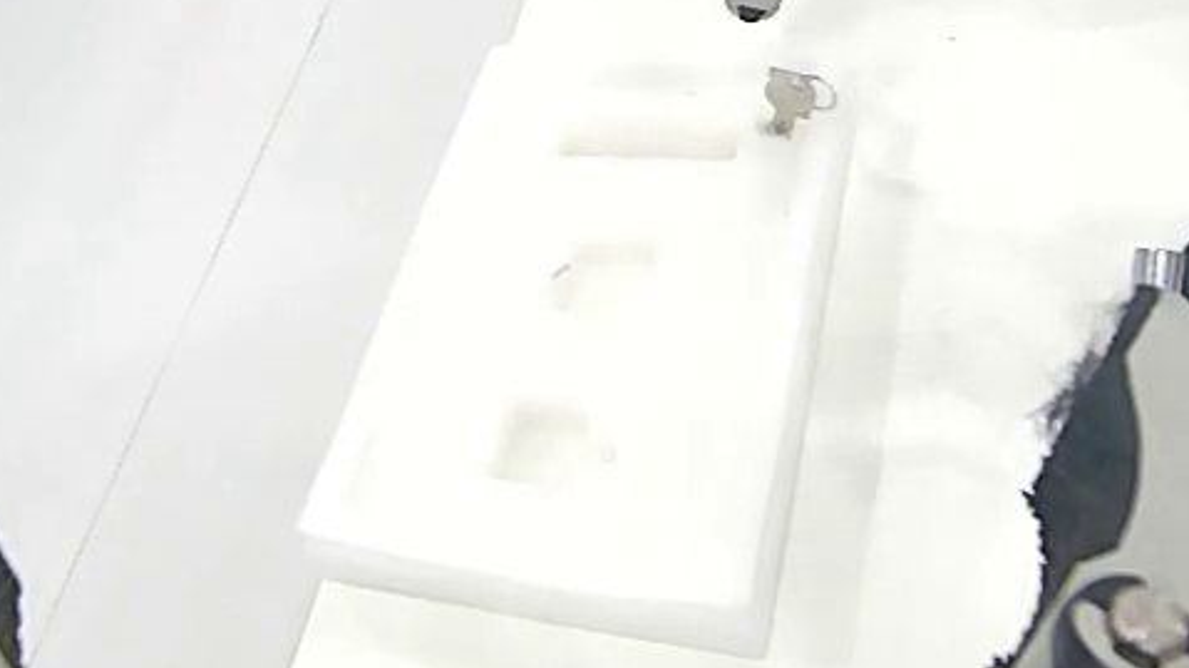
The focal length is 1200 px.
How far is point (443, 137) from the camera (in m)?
1.61
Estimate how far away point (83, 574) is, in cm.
135.7
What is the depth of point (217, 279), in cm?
157.1
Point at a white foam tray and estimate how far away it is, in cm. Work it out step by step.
Pixel: (584, 381)
Edges: (389, 300), (809, 375)
Span in the image = sqrt((809 - 389)**2 + (375 - 300)**2) = 427 px
True span ~ 20.4 cm
Depth = focal length * true span / span in the image = 1200 * 20.4 / 427 = 57.3 cm
